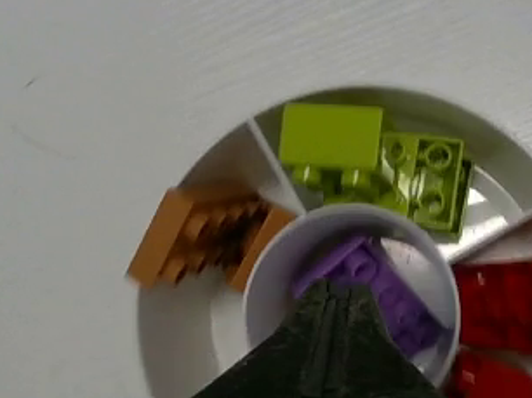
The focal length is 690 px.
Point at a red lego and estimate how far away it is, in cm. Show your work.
Position in the image: (515, 303)
Opposite edges: (512, 262), (519, 350)
Apparent size = sqrt((519 - 512)^2 + (350 - 262)^2) = 88 px
Actual size: about 2.9 cm
Distance from the camera = focal length * actual size / apparent size = 690 * 2.9 / 88 = 22.7 cm
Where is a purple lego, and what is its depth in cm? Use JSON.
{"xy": [357, 259], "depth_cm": 23.2}
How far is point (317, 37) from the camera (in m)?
0.324
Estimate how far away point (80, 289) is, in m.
0.324
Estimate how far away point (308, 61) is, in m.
0.324
